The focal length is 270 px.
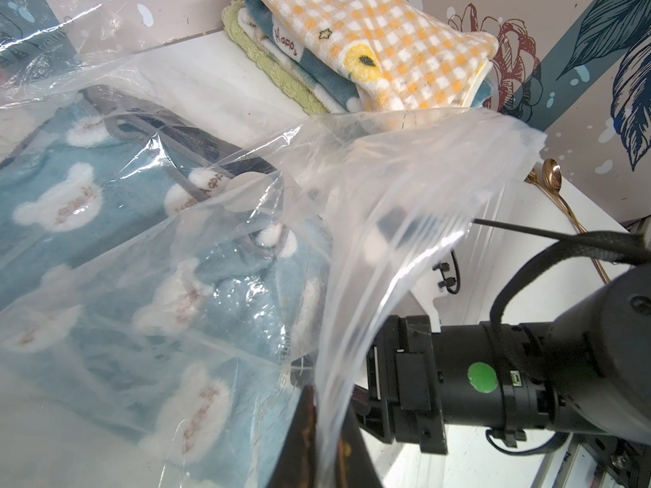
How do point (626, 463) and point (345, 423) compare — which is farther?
point (626, 463)

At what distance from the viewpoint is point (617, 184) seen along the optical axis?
19.52 inches

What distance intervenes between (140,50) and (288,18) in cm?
25.1

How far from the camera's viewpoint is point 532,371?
15.0cm

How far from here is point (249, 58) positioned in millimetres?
434

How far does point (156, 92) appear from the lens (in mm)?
365

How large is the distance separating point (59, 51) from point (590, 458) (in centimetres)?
77.8

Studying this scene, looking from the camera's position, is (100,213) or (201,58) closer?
(100,213)

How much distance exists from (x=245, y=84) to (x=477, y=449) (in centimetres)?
51.4

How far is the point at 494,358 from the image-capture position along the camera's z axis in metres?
0.16

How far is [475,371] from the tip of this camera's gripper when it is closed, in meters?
0.11

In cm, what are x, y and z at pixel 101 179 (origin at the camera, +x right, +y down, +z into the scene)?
(-19.1, -5.1, 22.8)

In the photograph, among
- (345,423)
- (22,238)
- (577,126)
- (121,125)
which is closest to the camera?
(345,423)

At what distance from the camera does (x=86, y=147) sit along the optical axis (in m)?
0.23

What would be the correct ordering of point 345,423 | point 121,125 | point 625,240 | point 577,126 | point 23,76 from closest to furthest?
point 345,423, point 625,240, point 121,125, point 23,76, point 577,126

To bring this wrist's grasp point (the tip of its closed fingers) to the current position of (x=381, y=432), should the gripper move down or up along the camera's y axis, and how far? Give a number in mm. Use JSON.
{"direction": "down", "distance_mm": 50}

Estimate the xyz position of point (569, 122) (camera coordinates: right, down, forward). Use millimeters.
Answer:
(442, -207, 499)

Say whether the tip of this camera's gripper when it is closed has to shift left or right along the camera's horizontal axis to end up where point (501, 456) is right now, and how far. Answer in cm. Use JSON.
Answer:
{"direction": "right", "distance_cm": 17.5}

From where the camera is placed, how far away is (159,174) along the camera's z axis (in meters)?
0.24

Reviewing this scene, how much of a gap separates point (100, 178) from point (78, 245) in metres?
0.06

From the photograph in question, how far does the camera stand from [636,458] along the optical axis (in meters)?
0.28

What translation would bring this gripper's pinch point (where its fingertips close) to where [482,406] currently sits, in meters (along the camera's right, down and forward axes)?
(0.088, 0.035, 0.057)

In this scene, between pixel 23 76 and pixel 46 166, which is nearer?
pixel 46 166

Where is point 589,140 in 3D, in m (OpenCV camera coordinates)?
(0.471, -0.173, 0.492)

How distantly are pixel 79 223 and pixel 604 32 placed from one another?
2.327 feet

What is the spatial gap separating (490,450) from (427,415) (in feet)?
0.66

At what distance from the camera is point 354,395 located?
170mm
